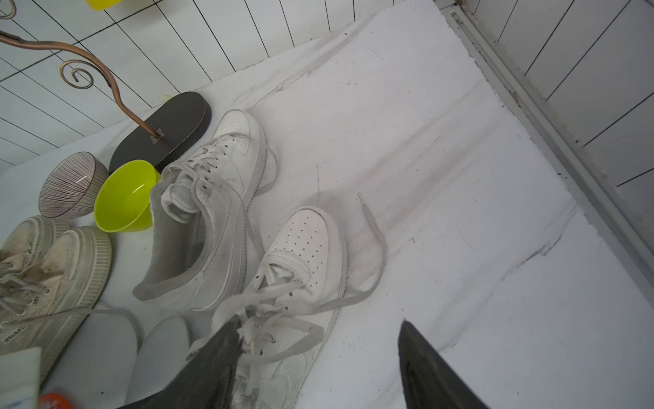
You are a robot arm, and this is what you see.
Q1. Which gripper side, right or left, should face the white sneaker located at <203, 193> for a sideways push, as the camera sees it?
A1. left

Q2. Would pushing the white laced shoe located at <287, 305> to the right, as seen from the camera, move it toward the beige sneaker located at <60, 284>?
A2. no

Q3. Dragging the mouse pointer from the beige sneaker located at <60, 284> to the white laced shoe in this image, which way would it move, left or right?
A3. right

Q4. Rejecting the object shown lower in the frame, which of the white sneaker located at <203, 193> or the white laced shoe would be chosen?
A4. the white sneaker

Q5. In a Cartesian frame with y pointing up over the image, would subtracting the y of the white laced shoe from the y of the white sneaker located at <203, 193> give a negative or positive number?
A5. positive

Q6. If the gripper must avoid moving toward the white sneaker located at <203, 193>, should it shift right or left in the camera image?
A6. right

